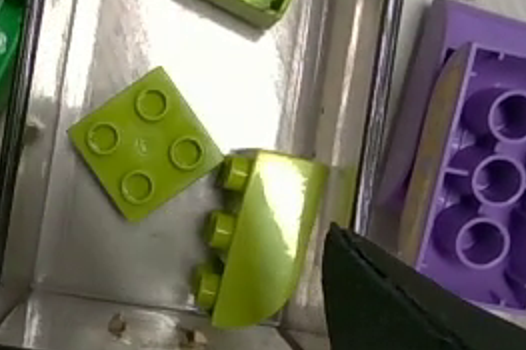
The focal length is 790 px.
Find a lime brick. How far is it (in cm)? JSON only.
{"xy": [145, 147], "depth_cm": 21.2}
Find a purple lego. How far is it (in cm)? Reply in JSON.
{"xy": [505, 111], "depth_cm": 19.5}
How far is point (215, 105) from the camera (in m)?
0.233
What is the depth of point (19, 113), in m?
0.172
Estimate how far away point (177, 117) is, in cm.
21.2
